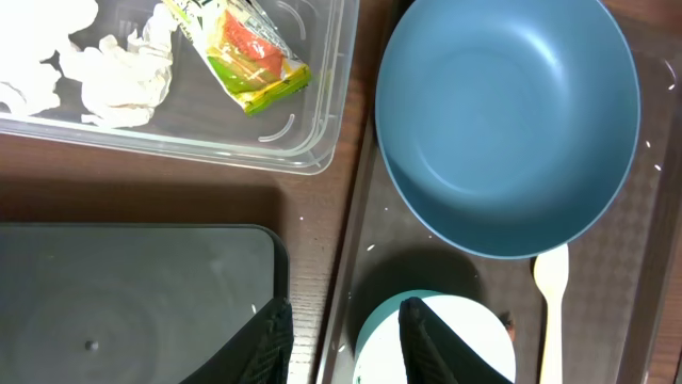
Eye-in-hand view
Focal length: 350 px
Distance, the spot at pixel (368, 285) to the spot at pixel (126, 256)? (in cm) 17.8cm
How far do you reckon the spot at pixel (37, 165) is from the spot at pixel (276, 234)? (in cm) 16.5cm
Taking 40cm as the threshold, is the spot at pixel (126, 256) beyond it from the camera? No
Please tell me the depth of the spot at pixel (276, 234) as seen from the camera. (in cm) 26.2cm
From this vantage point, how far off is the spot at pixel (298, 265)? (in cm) 26.7cm
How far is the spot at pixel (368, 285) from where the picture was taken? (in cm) 27.5cm
